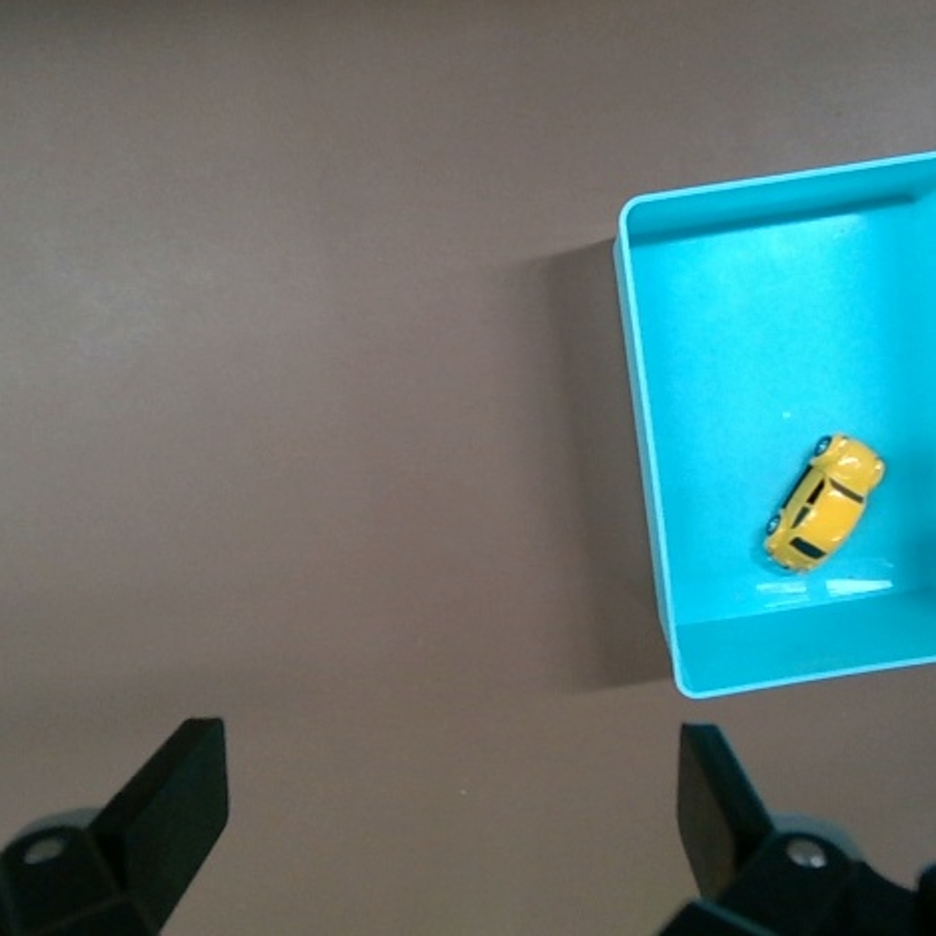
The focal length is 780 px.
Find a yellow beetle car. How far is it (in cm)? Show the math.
Pixel: (819, 515)
Endpoints: (786, 566), (862, 443)
Span in pixels = √((862 − 786)² + (566 − 443)²) = 145 px
Real span ≈ 10.5 cm
Distance from the camera = focal length × real span ÷ span in pixels = 780 × 10.5 ÷ 145 = 56.5 cm
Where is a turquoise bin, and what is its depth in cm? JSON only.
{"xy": [807, 306], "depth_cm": 56.9}
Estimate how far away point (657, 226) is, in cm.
53.1
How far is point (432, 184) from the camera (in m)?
0.552
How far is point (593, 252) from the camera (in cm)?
56.1
